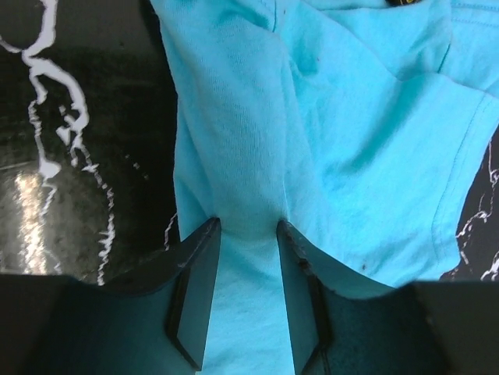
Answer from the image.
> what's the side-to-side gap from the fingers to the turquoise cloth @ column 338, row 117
Right by 4.8 centimeters
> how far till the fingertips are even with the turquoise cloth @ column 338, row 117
About 5.0 centimeters
